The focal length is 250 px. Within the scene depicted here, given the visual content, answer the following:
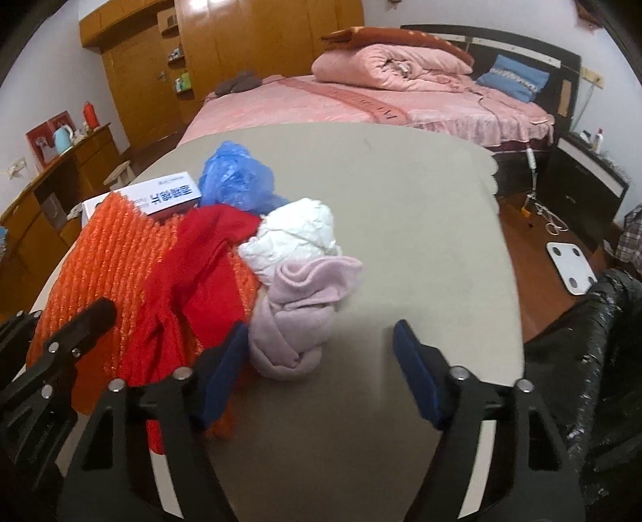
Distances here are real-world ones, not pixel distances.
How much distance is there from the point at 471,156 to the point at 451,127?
58.7 cm

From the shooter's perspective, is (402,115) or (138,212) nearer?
(138,212)

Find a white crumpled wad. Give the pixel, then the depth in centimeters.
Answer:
(293,236), 12.6 centimeters

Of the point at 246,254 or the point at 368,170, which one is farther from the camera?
the point at 368,170

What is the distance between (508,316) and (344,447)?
0.416 feet

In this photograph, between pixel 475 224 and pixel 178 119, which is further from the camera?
pixel 178 119

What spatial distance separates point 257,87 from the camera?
1343 millimetres

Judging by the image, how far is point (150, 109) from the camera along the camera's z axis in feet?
7.53

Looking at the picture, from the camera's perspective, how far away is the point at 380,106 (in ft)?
2.18

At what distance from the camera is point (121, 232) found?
11.1cm

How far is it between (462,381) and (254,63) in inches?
129.75

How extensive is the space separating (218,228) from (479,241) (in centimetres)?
19.7

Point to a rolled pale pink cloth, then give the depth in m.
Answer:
[297, 317], 0.115 m

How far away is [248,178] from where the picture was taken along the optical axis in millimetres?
160

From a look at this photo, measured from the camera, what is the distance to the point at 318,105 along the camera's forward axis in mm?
694

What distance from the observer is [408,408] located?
10.0 centimetres

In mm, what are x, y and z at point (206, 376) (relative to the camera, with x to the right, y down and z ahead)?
(-39, 39, 71)

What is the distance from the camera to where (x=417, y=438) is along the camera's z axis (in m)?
0.09

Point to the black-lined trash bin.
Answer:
(593,361)

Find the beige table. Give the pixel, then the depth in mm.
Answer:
(401,201), 205 mm

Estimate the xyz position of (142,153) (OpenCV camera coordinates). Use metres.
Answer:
(-2.492, -1.531, 2.486)
